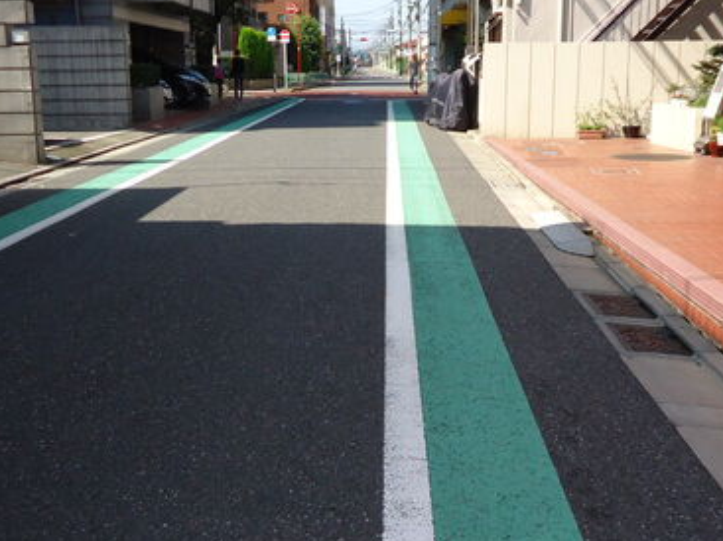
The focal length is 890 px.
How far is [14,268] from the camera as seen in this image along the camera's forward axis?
6760mm

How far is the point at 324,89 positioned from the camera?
51.3 m

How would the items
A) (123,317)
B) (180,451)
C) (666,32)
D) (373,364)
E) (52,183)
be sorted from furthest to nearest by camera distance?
(666,32)
(52,183)
(123,317)
(373,364)
(180,451)

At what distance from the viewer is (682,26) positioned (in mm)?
20157

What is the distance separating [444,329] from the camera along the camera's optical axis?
5.18 meters

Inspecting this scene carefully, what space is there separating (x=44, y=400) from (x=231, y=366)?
0.91 m

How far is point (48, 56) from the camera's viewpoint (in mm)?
20154

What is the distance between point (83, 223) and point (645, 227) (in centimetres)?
523

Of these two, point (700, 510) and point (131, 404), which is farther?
point (131, 404)

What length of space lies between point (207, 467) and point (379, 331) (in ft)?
6.10

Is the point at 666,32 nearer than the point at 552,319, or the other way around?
the point at 552,319

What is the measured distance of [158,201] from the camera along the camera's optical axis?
987 centimetres

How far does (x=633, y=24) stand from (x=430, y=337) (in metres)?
18.8

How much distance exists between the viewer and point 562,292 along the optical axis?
6123 mm

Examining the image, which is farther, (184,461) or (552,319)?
(552,319)

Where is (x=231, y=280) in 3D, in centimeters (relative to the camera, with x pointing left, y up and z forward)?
(91, -7, 627)

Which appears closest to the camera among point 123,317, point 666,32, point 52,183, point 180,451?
point 180,451

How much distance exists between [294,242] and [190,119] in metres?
17.0

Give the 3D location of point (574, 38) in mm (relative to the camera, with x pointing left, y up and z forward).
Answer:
(-5333, 5829, 22243)

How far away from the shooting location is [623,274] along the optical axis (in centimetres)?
675

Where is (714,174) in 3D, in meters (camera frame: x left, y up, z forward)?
(-4.51, 1.23, 11.37)

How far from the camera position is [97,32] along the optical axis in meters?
20.0

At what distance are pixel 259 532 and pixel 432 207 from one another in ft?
22.5
